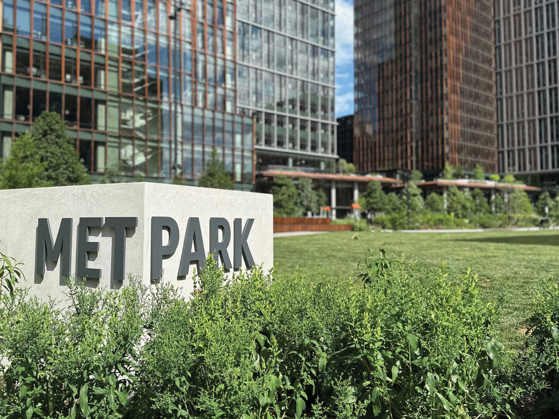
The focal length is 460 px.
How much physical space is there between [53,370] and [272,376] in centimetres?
143

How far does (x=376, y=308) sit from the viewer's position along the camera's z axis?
11.5 ft

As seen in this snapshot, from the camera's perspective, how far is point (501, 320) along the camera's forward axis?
22.2 ft

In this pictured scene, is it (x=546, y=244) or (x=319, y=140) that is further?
(x=319, y=140)

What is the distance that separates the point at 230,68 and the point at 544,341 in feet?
180

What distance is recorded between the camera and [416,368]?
3370 millimetres

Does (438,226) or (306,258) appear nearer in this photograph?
(306,258)

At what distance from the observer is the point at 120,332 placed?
3.21 meters

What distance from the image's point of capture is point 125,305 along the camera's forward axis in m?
3.77

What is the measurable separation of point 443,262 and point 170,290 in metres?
2.66

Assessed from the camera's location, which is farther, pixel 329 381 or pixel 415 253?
pixel 415 253

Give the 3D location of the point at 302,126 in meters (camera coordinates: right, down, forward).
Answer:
(3.48, -12.76, 71.72)

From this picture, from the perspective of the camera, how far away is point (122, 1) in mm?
45427

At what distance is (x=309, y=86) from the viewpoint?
240ft

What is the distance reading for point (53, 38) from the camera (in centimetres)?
4089

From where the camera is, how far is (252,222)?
6.38 meters

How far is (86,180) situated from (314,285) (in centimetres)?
2835

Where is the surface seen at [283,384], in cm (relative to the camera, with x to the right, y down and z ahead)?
(3, 132, 349)

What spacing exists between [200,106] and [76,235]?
159ft

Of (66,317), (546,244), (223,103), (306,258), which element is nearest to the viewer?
(66,317)

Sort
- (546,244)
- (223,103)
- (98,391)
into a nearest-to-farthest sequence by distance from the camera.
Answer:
(98,391) → (546,244) → (223,103)

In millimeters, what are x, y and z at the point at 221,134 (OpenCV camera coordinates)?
(-6454, -8398, 51841)

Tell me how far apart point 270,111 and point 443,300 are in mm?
66287
